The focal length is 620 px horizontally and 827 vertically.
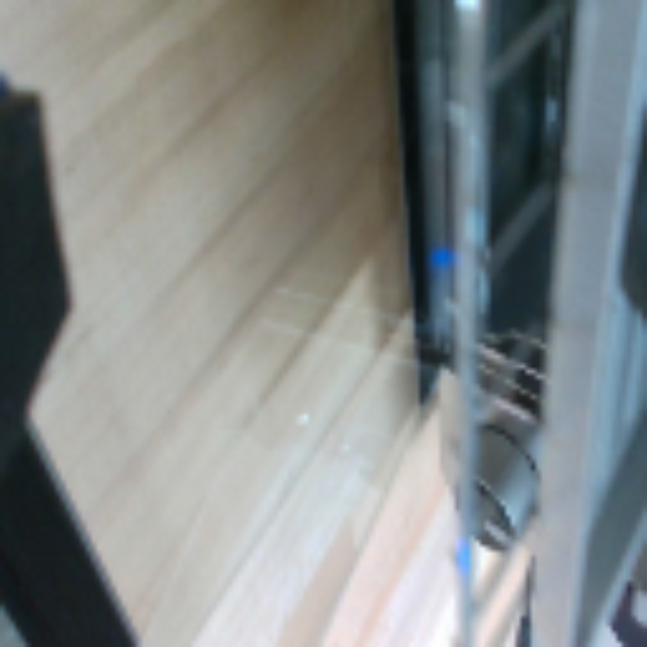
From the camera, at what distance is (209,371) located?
19.4 cm

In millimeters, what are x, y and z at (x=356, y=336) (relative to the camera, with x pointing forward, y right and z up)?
(254, 13, -4)

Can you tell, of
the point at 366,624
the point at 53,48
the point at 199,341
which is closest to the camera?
the point at 53,48

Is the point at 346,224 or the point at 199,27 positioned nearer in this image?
the point at 199,27

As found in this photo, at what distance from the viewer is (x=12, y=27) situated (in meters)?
0.127

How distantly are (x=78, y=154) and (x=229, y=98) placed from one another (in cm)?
4.9

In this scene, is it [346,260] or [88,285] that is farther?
[346,260]

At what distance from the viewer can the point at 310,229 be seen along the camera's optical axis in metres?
0.216

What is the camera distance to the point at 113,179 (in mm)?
153

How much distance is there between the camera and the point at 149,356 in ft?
0.570

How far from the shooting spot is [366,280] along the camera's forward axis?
25.0cm

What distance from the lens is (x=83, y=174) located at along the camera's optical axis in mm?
146

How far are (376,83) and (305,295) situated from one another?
0.063 m

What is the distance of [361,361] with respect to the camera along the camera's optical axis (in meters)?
0.262

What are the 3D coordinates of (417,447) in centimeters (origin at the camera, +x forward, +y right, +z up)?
(33.0, 4.9, -5.0)

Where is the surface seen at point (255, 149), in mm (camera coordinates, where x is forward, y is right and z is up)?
(188, -21, 39)

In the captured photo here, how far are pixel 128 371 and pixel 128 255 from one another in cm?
2.5

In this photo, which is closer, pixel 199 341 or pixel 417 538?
pixel 199 341

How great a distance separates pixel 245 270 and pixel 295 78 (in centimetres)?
4.7

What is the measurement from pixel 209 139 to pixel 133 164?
25mm

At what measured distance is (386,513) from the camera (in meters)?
0.320

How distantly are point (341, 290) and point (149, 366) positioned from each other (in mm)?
86

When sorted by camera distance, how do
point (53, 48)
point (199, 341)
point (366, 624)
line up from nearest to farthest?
point (53, 48)
point (199, 341)
point (366, 624)
